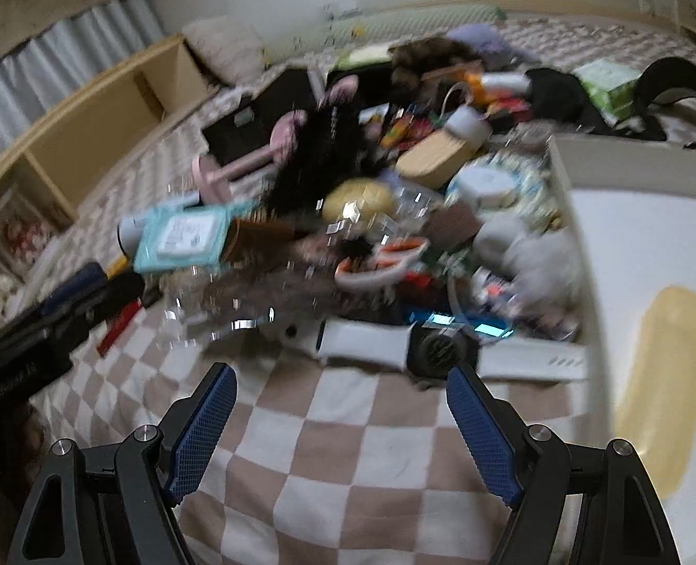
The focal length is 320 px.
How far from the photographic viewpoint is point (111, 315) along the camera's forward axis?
0.419 feet

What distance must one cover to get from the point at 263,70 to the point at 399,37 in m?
0.521

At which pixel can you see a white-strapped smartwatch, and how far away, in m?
(439, 349), 0.175 m

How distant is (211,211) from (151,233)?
0.258 ft

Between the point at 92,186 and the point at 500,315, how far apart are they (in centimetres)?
114.2

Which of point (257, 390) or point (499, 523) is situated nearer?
point (499, 523)

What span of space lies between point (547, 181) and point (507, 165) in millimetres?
41

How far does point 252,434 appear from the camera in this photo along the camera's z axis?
184 millimetres

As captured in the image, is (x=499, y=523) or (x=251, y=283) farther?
(x=251, y=283)

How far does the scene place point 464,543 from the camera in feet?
0.362

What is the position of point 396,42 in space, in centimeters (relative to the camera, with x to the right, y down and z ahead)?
(14.9, -72.3, 76.7)

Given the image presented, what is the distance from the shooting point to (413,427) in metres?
0.161

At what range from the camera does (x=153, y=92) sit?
949mm

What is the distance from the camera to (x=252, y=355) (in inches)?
9.12

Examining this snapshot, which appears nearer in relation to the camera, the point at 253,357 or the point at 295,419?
the point at 295,419

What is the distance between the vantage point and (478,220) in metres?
0.200

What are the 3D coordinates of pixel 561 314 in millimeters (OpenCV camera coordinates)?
(126, 19, 159)

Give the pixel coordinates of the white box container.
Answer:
(653, 237)

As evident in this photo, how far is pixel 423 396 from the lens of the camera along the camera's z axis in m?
0.173
